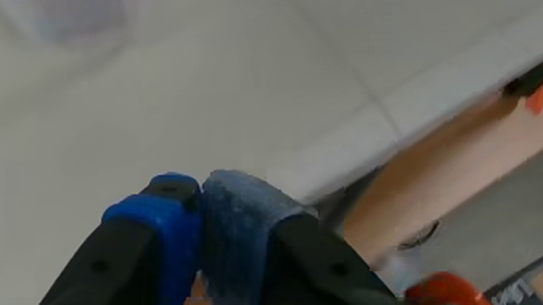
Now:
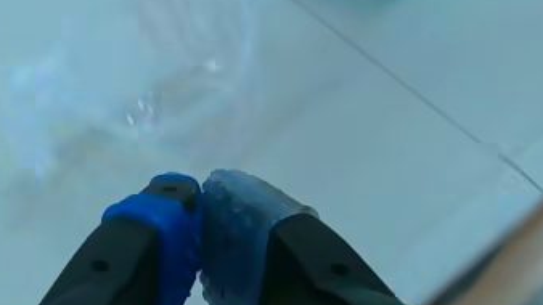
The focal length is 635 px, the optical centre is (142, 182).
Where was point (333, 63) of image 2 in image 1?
out of view
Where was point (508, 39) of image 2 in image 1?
out of view
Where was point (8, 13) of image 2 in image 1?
out of view
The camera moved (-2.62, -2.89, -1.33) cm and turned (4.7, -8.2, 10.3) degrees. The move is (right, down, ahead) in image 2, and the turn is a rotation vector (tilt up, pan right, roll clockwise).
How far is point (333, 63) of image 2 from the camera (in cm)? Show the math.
Same point in image 1: out of view, so can't triangulate
Depth ≈ 35.4 cm
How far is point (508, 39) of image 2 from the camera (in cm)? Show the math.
Same point in image 1: out of view, so can't triangulate
Depth ≈ 33.4 cm
